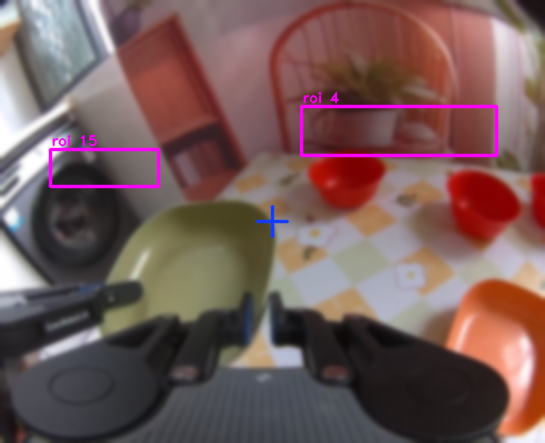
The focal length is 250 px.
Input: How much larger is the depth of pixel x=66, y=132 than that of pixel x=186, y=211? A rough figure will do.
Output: about 668 millimetres
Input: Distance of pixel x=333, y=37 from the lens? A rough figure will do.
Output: about 366 millimetres
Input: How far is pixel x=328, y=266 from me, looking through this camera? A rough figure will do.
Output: about 300 millimetres
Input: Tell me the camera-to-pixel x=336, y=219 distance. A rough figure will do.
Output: about 356 millimetres
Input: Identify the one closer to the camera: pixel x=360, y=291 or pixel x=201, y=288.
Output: pixel x=201, y=288
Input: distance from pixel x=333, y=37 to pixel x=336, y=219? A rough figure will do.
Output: about 362 millimetres
